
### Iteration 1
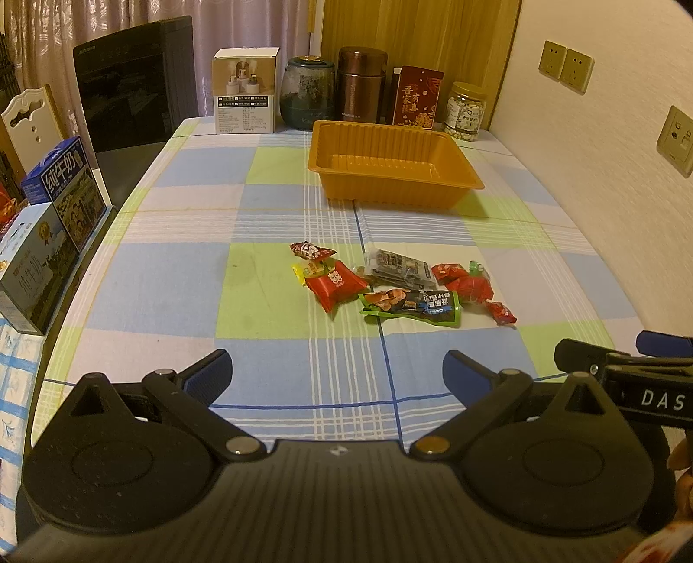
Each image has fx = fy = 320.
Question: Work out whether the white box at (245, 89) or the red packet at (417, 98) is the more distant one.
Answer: My answer is the red packet.

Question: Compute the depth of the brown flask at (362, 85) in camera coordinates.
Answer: Looks like 62.2 cm.


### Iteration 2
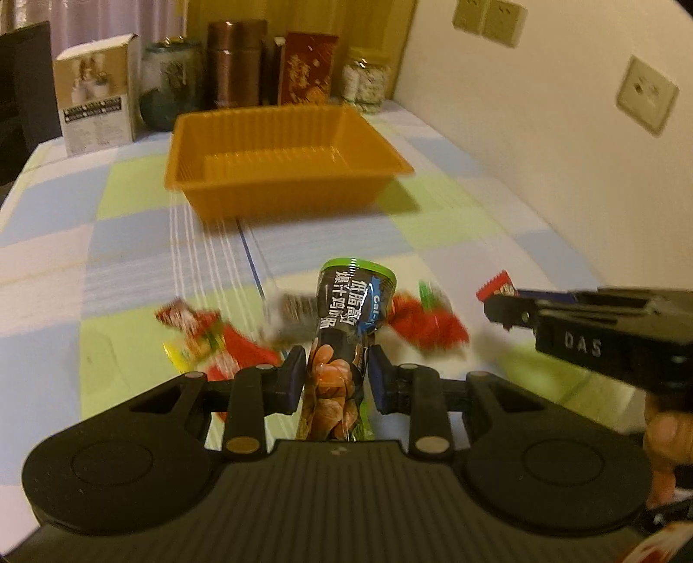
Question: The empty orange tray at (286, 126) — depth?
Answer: Around 44.5 cm.

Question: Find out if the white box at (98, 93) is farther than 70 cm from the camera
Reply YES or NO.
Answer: NO


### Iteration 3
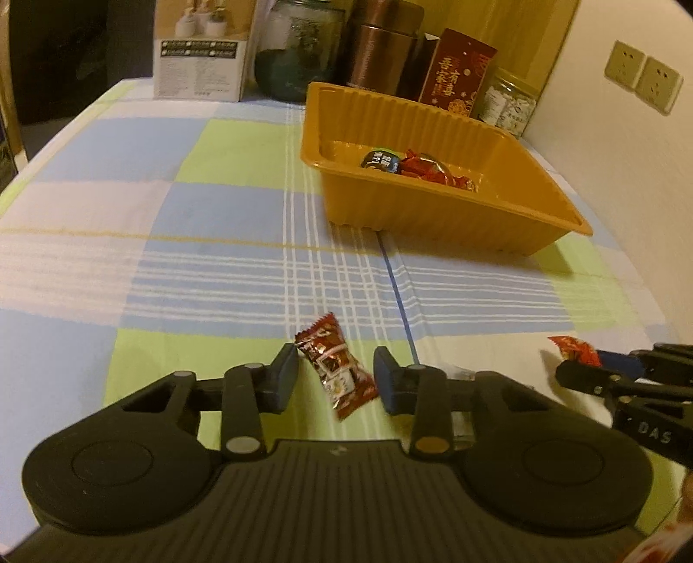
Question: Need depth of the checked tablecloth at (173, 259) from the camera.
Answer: Looks like 19.4 cm.

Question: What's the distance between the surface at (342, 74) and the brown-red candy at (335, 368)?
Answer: It's about 44.2 cm.

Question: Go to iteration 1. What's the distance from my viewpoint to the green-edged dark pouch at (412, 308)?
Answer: About 34.2 cm from the camera.


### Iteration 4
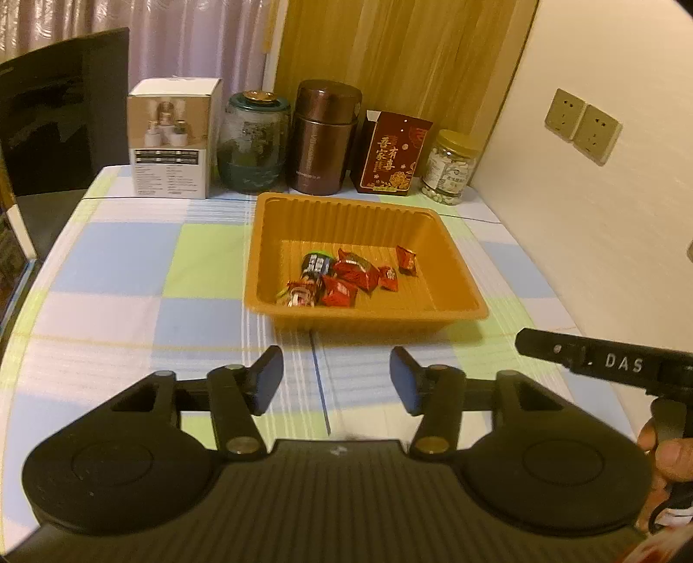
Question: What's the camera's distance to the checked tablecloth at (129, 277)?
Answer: 35.0 cm, roughly.

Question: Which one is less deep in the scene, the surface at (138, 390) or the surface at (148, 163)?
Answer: The surface at (138, 390) is closer.

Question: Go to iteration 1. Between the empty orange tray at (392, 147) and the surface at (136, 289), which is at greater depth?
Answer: The empty orange tray at (392, 147) is more distant.

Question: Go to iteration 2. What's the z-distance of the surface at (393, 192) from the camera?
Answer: Somewhere near 43.2 cm.

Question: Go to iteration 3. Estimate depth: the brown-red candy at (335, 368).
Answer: The camera is 16.3 cm from the brown-red candy at (335, 368).

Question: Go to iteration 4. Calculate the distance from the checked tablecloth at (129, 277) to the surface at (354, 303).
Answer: Straight line: 28.8 cm.

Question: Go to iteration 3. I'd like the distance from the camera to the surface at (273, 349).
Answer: About 17.2 cm.

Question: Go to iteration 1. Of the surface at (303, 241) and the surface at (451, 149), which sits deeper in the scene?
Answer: the surface at (451, 149)

